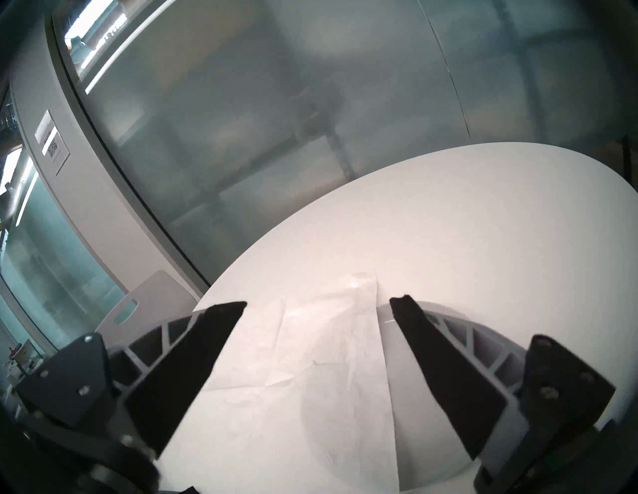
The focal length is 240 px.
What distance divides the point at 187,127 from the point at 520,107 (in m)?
1.240

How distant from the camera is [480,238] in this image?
0.317 m

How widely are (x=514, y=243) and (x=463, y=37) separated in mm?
772

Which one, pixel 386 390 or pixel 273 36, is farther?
pixel 273 36

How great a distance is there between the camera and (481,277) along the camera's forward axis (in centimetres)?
26.6

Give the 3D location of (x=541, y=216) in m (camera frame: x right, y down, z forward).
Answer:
(0.308, -0.033, 0.284)

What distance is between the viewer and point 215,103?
0.847 metres

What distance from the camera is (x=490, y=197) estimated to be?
0.380m

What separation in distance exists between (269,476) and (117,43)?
1.394 m

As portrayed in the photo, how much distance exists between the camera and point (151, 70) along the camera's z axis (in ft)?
2.598

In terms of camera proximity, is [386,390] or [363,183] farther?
[363,183]

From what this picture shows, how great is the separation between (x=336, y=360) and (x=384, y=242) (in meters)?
0.231

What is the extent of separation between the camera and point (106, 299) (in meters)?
1.596

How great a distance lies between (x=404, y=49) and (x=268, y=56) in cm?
44.7

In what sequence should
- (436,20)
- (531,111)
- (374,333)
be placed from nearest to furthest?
(374,333) → (436,20) → (531,111)

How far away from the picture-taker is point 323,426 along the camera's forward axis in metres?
0.211

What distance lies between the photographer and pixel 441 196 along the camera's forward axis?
0.463 m

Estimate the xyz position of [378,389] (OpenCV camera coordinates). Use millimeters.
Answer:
(60, 142, 219)

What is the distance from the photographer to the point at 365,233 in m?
0.489

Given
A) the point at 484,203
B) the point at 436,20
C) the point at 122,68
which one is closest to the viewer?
the point at 484,203

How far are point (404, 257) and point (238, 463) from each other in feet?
1.109

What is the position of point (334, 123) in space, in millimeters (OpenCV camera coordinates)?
(65, -416, 839)

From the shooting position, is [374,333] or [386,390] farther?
[374,333]
